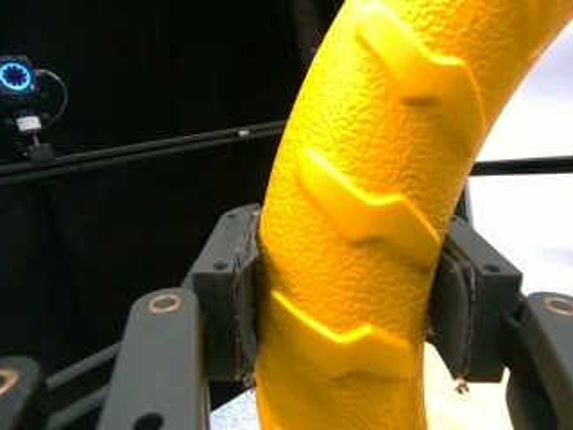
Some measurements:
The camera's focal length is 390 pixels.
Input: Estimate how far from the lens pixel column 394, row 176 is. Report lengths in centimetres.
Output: Its depth is about 7.0 cm.
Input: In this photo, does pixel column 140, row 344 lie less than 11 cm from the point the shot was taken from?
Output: yep
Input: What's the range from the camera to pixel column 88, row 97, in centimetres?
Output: Pixel column 88, row 97 sits about 99.9 cm away.
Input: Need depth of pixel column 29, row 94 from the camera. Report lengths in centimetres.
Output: That's 89.2 cm.
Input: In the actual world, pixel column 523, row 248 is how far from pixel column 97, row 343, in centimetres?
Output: About 161.5 cm apart.
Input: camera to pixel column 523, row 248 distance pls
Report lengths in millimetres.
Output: It's 1582 mm away.
